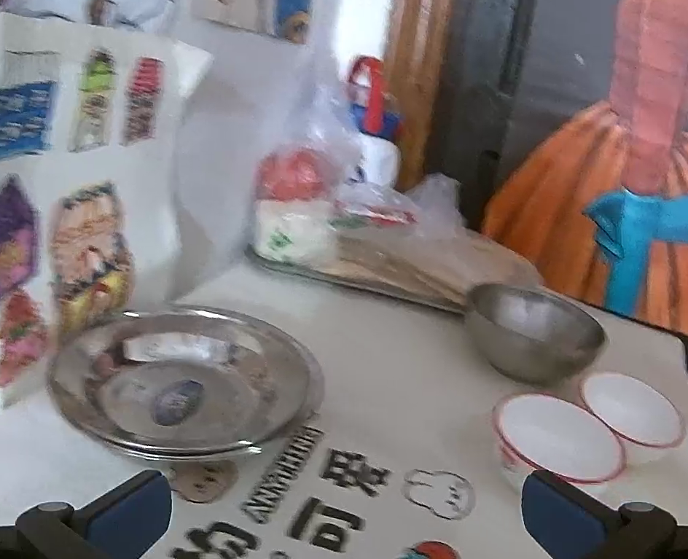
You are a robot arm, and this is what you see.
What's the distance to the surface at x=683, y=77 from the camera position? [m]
roughly 0.746 m
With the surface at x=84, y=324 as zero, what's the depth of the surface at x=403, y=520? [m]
roughly -0.071 m
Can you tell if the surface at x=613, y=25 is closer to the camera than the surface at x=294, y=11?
nope
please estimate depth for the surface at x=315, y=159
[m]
roughly 0.569 m
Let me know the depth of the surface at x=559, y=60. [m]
roughly 0.805 m
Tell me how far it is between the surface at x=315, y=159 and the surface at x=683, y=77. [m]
roughly 0.663 m
